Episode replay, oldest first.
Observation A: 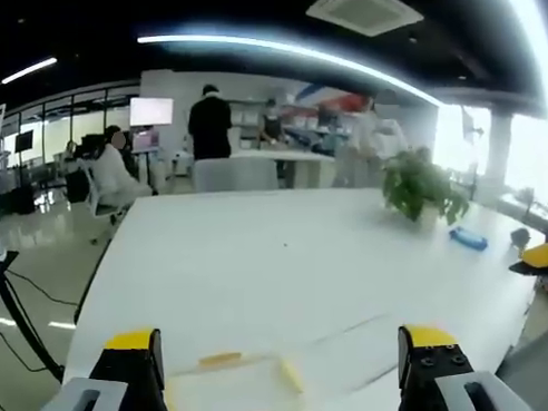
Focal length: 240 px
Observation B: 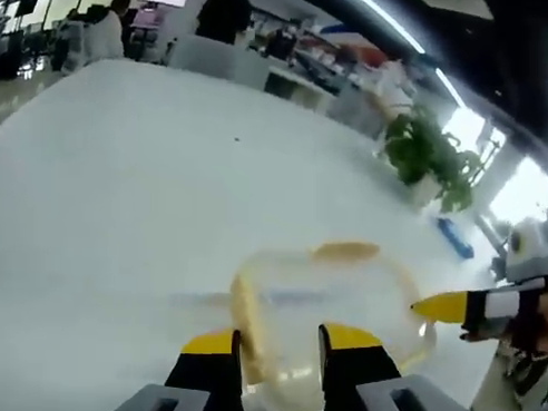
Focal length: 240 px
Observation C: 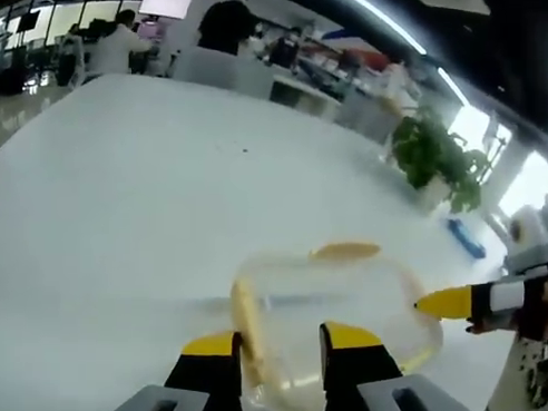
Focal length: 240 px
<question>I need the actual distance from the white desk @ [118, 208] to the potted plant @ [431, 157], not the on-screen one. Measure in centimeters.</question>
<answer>About 71.3 centimetres</answer>
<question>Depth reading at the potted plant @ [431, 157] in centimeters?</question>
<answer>About 55.1 centimetres</answer>
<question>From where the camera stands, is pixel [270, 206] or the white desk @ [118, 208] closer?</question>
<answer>The white desk @ [118, 208]</answer>
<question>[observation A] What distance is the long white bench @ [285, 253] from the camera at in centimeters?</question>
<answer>About 60.8 centimetres</answer>
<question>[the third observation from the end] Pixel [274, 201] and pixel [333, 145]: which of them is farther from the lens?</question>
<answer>Pixel [333, 145]</answer>
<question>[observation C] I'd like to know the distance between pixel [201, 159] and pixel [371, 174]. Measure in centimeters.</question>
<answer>About 51.6 centimetres</answer>
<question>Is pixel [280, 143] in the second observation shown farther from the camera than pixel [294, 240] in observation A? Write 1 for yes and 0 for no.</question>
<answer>0</answer>
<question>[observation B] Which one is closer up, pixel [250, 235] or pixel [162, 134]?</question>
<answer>Pixel [250, 235]</answer>
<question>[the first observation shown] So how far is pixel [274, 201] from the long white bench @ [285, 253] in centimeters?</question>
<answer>About 48.2 centimetres</answer>
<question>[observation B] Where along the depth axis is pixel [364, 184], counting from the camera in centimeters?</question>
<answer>About 57.7 centimetres</answer>
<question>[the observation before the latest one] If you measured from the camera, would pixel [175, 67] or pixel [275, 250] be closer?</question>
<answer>Pixel [275, 250]</answer>
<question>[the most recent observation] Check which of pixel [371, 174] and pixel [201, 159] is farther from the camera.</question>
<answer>Pixel [371, 174]</answer>
